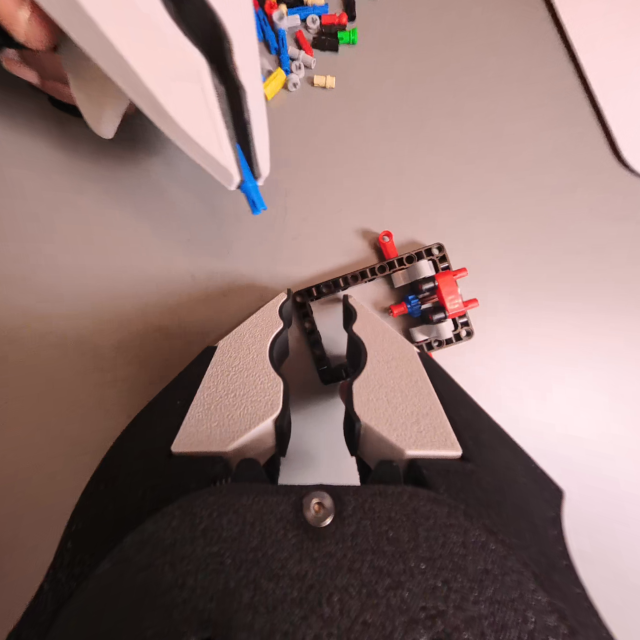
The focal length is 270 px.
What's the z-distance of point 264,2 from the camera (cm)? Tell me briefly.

The depth is 15.7 cm.

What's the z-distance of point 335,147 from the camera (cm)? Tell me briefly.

The depth is 15.9 cm.

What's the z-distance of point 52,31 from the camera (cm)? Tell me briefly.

The depth is 7.5 cm.

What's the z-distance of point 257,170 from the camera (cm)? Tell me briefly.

The depth is 8.3 cm.

